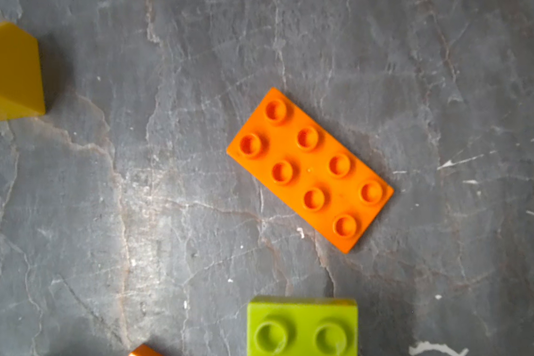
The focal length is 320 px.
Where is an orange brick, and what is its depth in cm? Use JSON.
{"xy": [284, 148], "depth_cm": 12.7}
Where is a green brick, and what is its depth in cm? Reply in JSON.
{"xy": [303, 333], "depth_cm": 8.5}
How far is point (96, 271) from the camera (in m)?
0.14
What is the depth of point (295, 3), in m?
0.14
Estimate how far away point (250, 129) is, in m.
0.13
